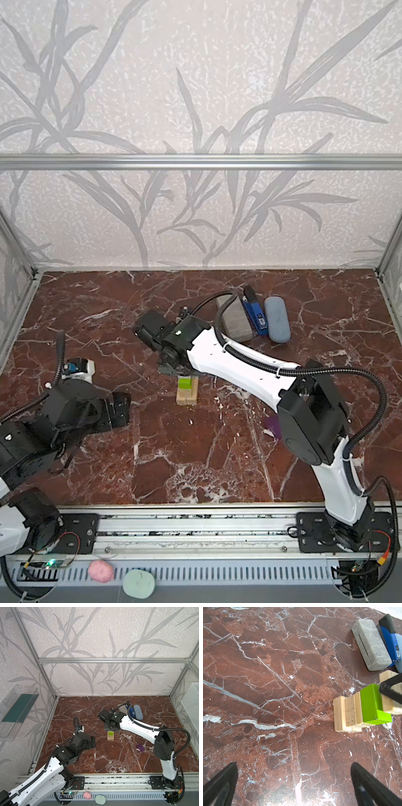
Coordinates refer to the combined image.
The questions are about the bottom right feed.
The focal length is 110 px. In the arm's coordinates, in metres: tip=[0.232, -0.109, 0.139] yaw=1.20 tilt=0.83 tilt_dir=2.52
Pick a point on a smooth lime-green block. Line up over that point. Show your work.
Smooth lime-green block: pixel (372, 703)
Spot straight below the gripper: (275, 758)
Gap right in the image ≈ 0.145 m
Gap up in the image ≈ 0.081 m
Image right, in the arm's axes = (cos(yaw), sin(yaw)) = (cos(1.20), sin(1.20)) = (0.362, 0.932)
Image up, in the arm's axes = (-sin(yaw), cos(yaw)) = (-0.932, 0.362)
Move = gap right × image right + gap up × image up = 0.145 × (0.362, 0.932) + 0.081 × (-0.932, 0.362) = (-0.023, 0.164) m
Goal = tip + move = (0.232, -0.109) + (-0.023, 0.164) = (0.209, 0.055) m
Length of the move = √((-0.023)² + 0.164²) = 0.166 m
Lined up to begin with (within 0.02 m)? 0.166 ≥ 0.02, so no
